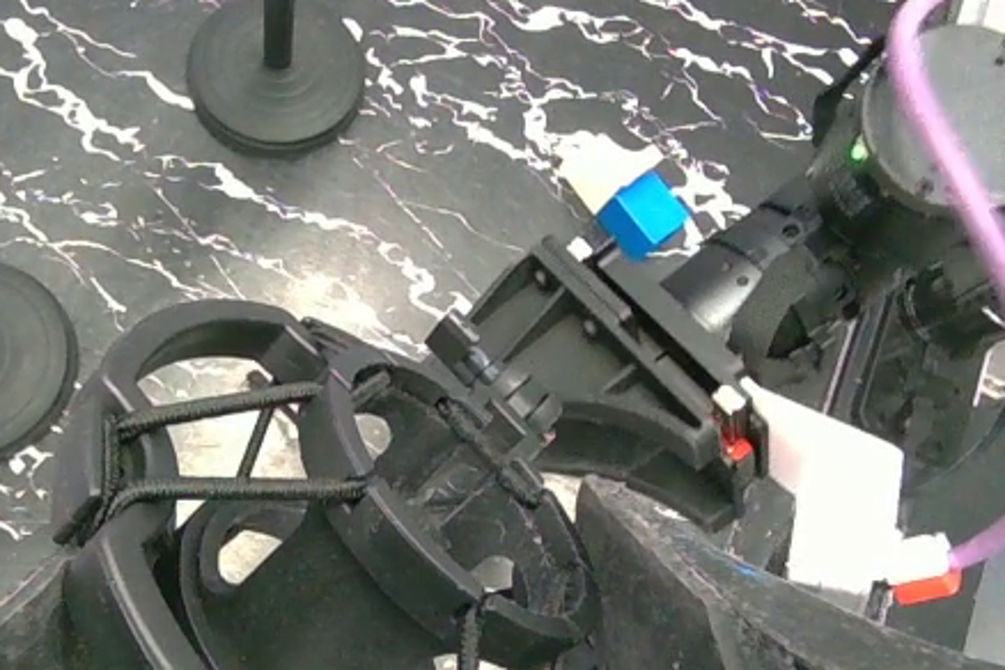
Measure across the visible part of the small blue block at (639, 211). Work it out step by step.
Real size: about 4.0 cm
Endpoints: (623, 191), (665, 243)
Size in the image = sqrt((665 - 623)^2 + (243 - 191)^2) = 67 px
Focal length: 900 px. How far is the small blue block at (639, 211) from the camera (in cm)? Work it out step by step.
Distance from the camera = focal length * real size / size in the image = 900 * 4.0 / 67 = 53.7 cm
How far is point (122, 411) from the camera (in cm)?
12.4
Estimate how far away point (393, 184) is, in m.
0.555
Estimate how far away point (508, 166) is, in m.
0.569
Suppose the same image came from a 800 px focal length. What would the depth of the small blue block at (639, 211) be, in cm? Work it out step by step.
Distance from the camera = focal length * real size / size in the image = 800 * 4.0 / 67 = 47.8 cm
